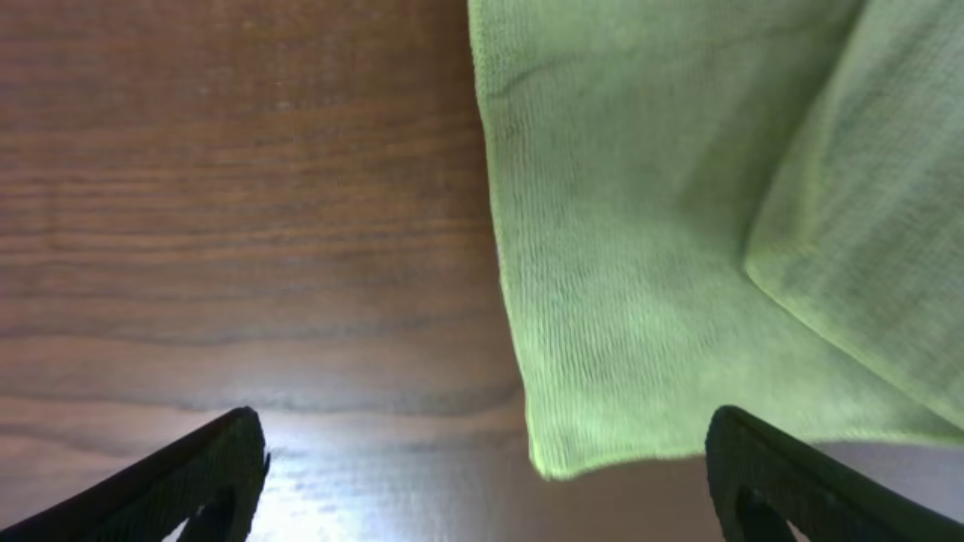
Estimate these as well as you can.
Depth of the green cloth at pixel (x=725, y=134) from the viewer?
A) 3.1 inches
B) 6.7 inches
Answer: B
I need to point straight at the green cloth. How much left/right, how much up/down?
A) right 3.4 inches, down 1.7 inches
B) right 3.4 inches, up 1.7 inches
C) left 3.4 inches, up 1.7 inches
D) left 3.4 inches, down 1.7 inches
Answer: B
